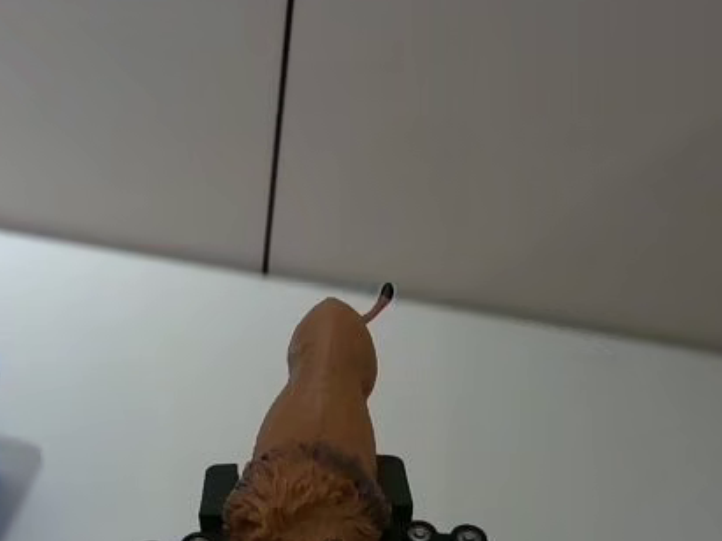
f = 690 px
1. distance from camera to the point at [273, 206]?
0.48 m
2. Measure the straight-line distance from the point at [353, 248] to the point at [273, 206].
0.06 m
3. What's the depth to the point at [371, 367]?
0.18 m
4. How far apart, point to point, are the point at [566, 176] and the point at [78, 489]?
0.33 m
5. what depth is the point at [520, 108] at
0.43 m
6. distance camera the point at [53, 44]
0.43 m
